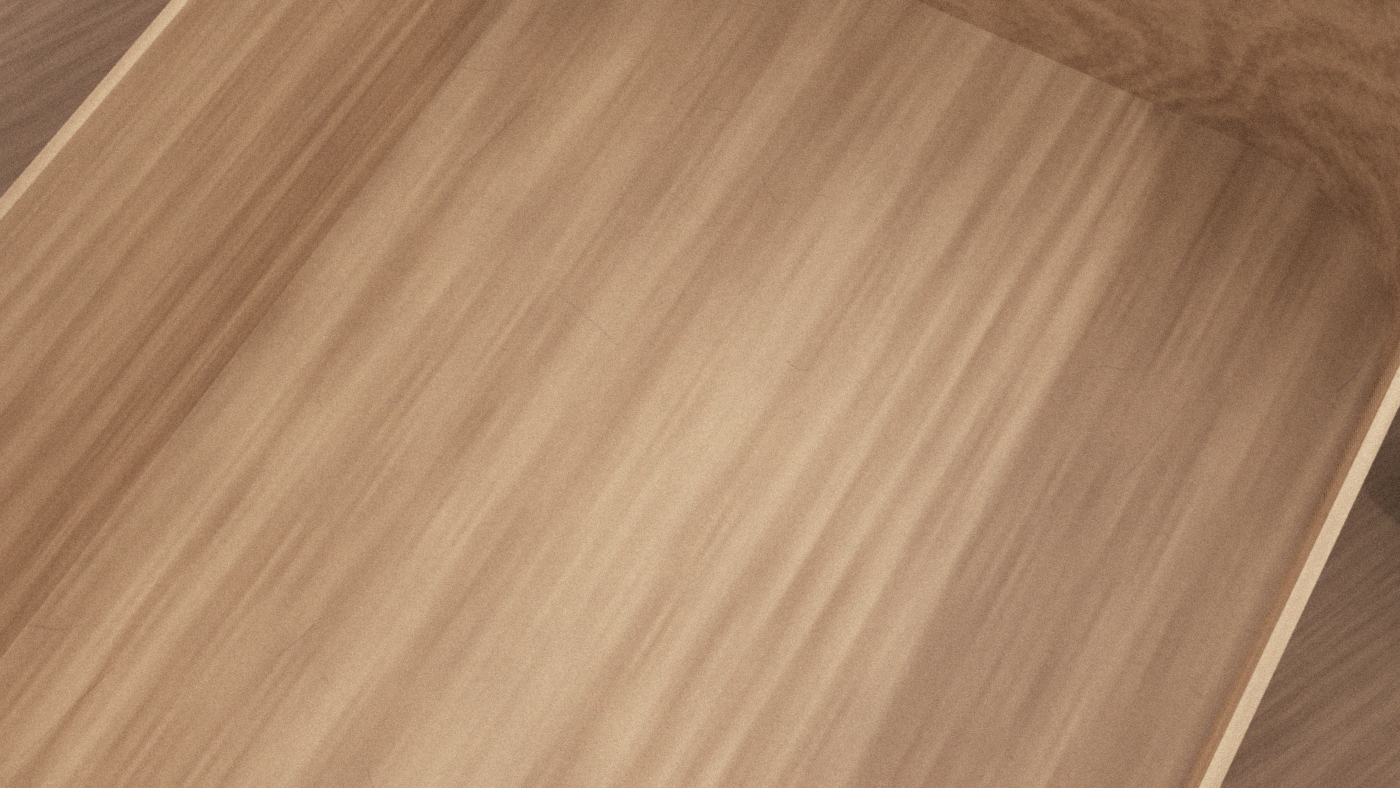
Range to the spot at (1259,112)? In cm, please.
42.2 cm
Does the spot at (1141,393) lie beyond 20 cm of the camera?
Yes
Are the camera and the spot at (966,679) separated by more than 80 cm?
No
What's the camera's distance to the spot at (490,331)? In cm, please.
40.7 cm
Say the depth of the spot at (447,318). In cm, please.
40.8 cm
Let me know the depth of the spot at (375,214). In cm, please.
41.9 cm
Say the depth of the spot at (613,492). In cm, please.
39.2 cm
